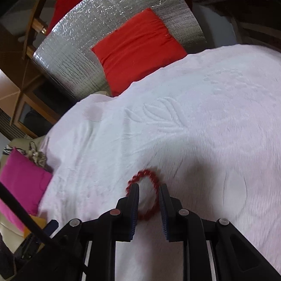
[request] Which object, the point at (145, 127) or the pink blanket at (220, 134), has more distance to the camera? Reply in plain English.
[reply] Depth comparison of the point at (145, 127) and the pink blanket at (220, 134): the farther is the point at (145, 127).
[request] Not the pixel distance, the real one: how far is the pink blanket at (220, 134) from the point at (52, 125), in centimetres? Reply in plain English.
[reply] In the real scene, the pink blanket at (220, 134) and the point at (52, 125) are separated by 104.0cm, point to point.
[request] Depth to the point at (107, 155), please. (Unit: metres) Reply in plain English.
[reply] The distance between the lens and the point at (107, 155) is 0.282m.
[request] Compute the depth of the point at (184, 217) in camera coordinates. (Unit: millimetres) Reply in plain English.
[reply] The point at (184, 217) sits 68mm from the camera.
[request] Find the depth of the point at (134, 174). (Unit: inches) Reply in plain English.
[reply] The camera sees the point at (134, 174) at a depth of 7.9in.
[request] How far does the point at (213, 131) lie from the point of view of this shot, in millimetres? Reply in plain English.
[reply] The point at (213, 131) sits 164mm from the camera.
